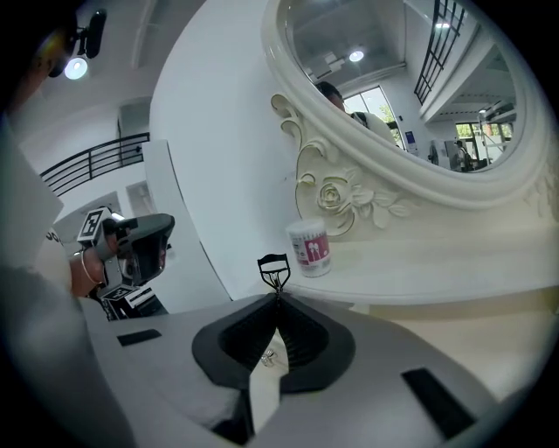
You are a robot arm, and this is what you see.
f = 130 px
Depth of the point at (x=188, y=269) from the viewer? Answer in a sentence.
=> From where the picture was taken, the point at (x=188, y=269) is about 1.047m away.
Work out which of the point at (x=387, y=175) and the point at (x=393, y=298) is closer to the camera. Answer in a sentence.
=> Comparing the point at (x=387, y=175) and the point at (x=393, y=298), the smaller distance from the camera belongs to the point at (x=393, y=298).
What's the range from the camera to the point at (x=236, y=285)? Answer in a sentence.
=> The picture puts the point at (x=236, y=285) at a depth of 0.965m.
what depth is the point at (x=360, y=206) at
Answer in a sentence.
=> Looking through the camera, the point at (x=360, y=206) is about 0.203m away.
How far is the point at (x=340, y=188) from where the picture was taken? Answer in a sentence.
=> The point at (x=340, y=188) appears at a camera distance of 0.203m.
does the point at (x=172, y=302) exceed 0.7m in distance from the camera
=> Yes
Between the point at (x=236, y=285) and the point at (x=387, y=175), how far is it? Answer in a sentence.
=> From the point at (x=387, y=175) to the point at (x=236, y=285) it is 1.098m.
